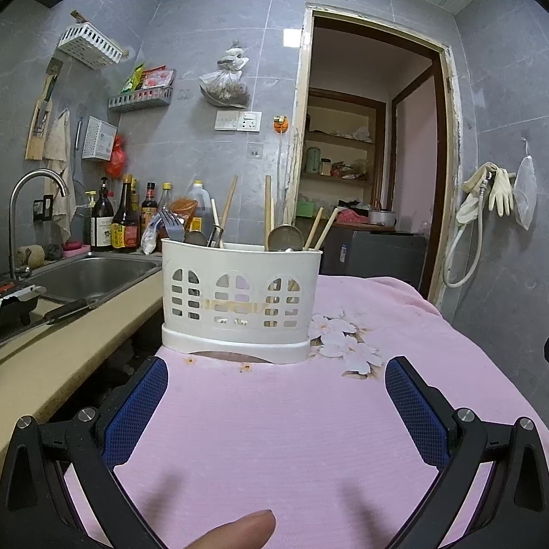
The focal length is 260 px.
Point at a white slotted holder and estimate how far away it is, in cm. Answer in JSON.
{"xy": [241, 296], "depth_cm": 26.9}
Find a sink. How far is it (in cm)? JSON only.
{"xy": [99, 275], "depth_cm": 69.8}
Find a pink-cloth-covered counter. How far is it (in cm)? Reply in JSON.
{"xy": [273, 422], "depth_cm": 19.7}
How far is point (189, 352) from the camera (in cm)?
28.7
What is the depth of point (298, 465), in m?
0.15
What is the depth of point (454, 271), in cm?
96.5
